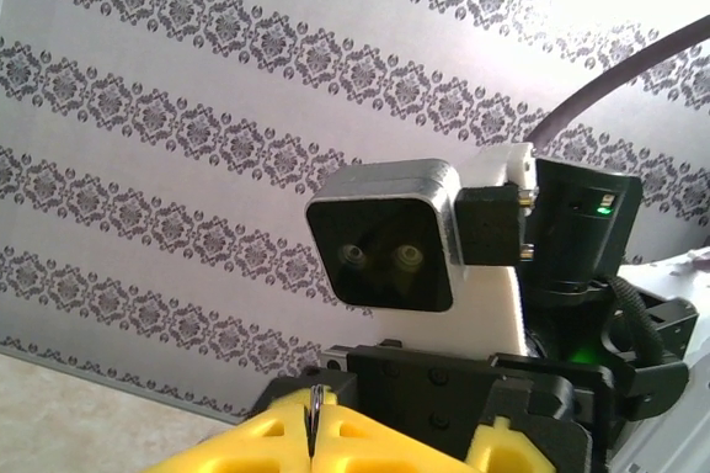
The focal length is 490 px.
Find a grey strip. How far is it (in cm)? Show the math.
Position in the image: (115, 303)
Endpoints: (129, 330), (142, 291)
Size in pixels = sqrt((142 - 129)^2 + (330 - 291)^2) = 41 px
Real size ≈ 6.2 cm
Depth = focal length * real size / size in pixels = 490 * 6.2 / 41 = 74.1 cm
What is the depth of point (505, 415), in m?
0.125
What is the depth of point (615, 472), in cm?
39.2
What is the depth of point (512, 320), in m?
0.155
